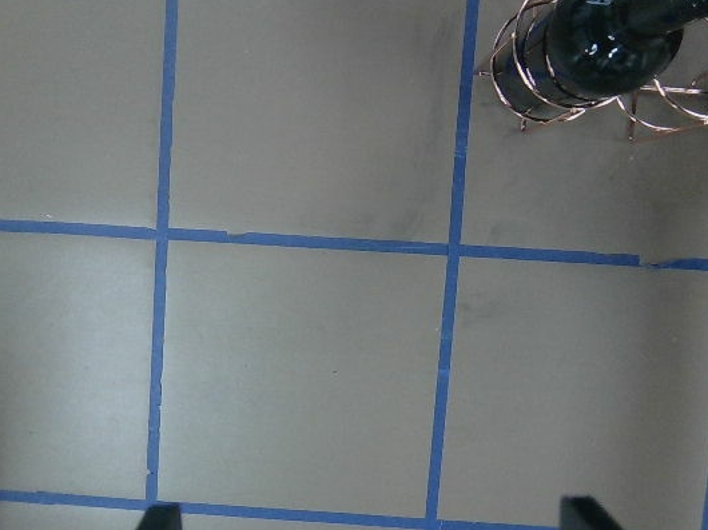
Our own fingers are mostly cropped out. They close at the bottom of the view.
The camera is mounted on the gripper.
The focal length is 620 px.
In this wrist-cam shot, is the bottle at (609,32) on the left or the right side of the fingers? right
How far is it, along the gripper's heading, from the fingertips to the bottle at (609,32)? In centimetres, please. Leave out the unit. 18.0
